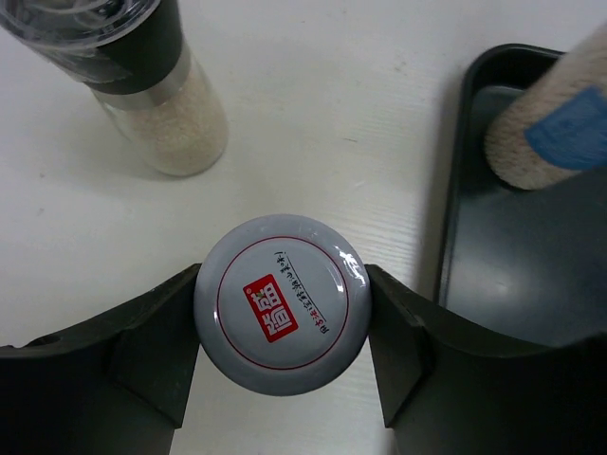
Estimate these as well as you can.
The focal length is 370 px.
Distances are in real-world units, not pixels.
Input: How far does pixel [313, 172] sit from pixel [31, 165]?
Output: 18.7 centimetres.
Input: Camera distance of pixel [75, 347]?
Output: 6.7 centimetres.
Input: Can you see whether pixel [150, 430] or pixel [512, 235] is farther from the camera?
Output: Pixel [512, 235].
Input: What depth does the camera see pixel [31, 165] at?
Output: 24.3 centimetres.
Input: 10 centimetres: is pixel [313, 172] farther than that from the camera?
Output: Yes.
